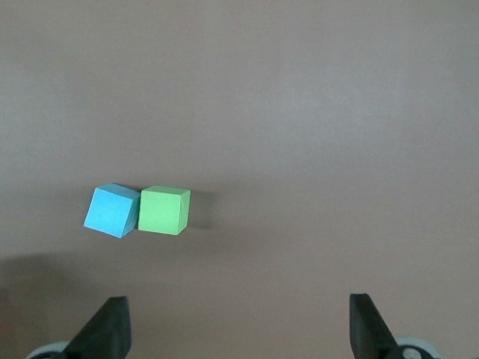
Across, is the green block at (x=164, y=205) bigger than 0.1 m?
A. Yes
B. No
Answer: B. No
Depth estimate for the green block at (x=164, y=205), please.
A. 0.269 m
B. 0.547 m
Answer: B. 0.547 m
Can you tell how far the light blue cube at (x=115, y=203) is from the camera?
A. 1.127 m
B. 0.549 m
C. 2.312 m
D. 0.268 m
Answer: B. 0.549 m
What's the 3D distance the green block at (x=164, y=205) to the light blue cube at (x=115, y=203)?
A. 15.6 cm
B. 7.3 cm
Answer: B. 7.3 cm
